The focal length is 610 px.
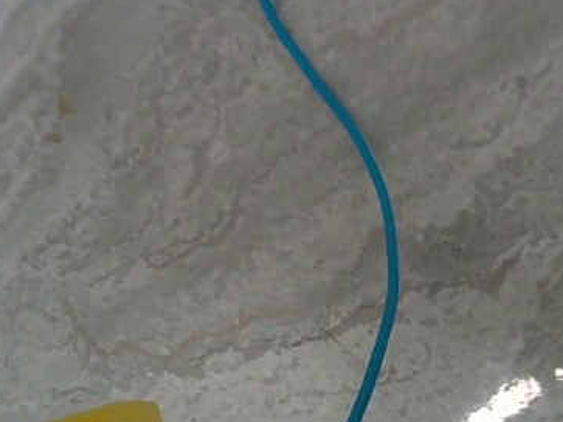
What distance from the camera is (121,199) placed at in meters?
0.139

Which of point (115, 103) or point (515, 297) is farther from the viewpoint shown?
point (115, 103)

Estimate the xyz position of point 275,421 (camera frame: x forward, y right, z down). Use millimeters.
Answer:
(137, -1, 47)

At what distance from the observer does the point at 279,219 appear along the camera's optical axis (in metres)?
0.125

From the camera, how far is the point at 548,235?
4.11 inches

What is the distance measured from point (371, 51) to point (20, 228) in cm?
9.5

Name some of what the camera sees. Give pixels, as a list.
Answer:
- blue-green cable [390,224]

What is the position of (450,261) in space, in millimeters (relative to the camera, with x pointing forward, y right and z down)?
(113, 32, 10)

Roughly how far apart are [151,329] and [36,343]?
1.38 inches

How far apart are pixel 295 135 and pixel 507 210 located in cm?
4.3

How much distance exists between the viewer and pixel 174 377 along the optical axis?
0.145m

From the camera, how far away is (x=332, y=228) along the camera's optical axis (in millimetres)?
121

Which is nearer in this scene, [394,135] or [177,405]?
[394,135]

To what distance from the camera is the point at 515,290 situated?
0.357 ft

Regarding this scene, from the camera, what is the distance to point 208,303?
13.6 cm

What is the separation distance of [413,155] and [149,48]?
0.058m

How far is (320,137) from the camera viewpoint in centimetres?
11.7
